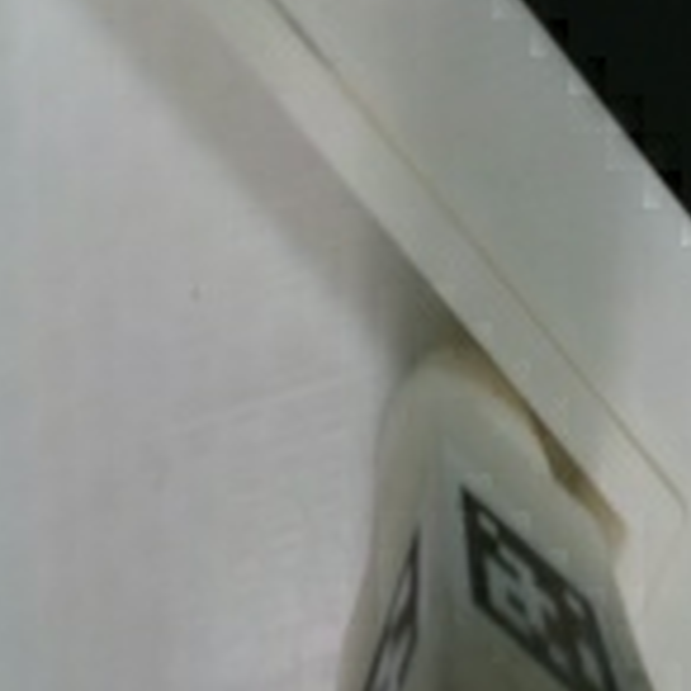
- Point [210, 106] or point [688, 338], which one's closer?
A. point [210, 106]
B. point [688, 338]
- B
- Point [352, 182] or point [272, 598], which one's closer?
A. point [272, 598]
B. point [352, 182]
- B
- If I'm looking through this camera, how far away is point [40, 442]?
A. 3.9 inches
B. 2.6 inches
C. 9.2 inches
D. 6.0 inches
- D
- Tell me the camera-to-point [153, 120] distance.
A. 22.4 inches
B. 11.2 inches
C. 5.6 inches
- C
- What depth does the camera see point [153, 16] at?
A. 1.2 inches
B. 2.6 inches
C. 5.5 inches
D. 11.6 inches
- C
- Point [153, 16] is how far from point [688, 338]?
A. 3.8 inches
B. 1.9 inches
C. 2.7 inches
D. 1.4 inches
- A
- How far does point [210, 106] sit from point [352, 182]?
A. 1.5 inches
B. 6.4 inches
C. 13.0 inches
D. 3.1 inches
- A
